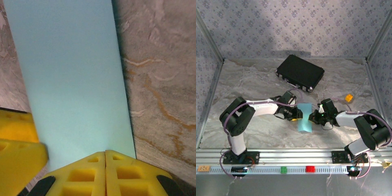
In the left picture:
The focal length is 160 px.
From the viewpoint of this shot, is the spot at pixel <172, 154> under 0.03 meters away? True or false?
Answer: false
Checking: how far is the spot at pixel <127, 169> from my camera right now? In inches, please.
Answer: 2.8 inches
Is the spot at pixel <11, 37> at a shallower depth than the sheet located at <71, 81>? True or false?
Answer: false
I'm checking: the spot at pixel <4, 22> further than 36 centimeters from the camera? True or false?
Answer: false
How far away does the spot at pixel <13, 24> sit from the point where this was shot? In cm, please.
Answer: 9.7 centimeters
